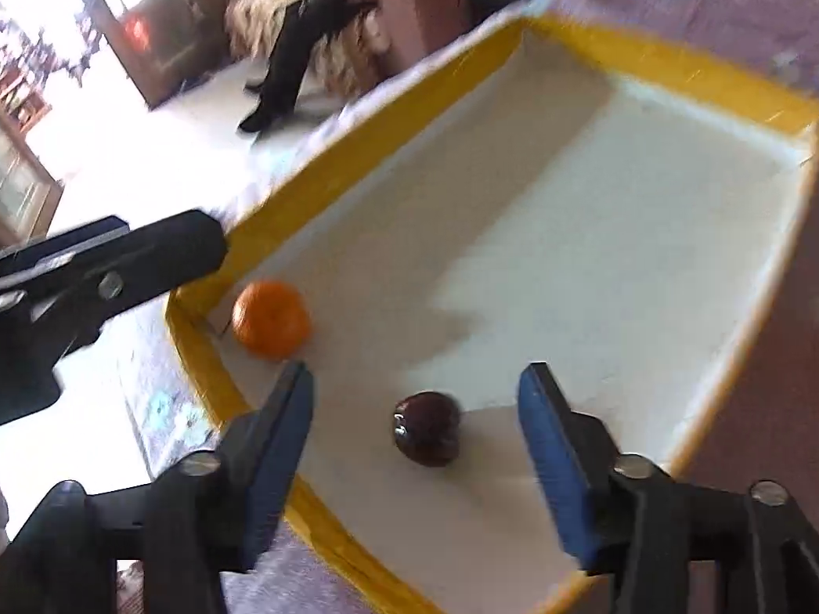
To increase the gap between the dark plum and the orange at <272, 308> by moving only the dark plum, do I sweep it left or right in the image?
Right.
Which way could the orange at <272, 308> slide in the image and risk hitting the dark plum, left or right?
Right.
If y grows downward from the top of the photo, does the orange at <272, 308> have a smaller y than the dark plum?
Yes.
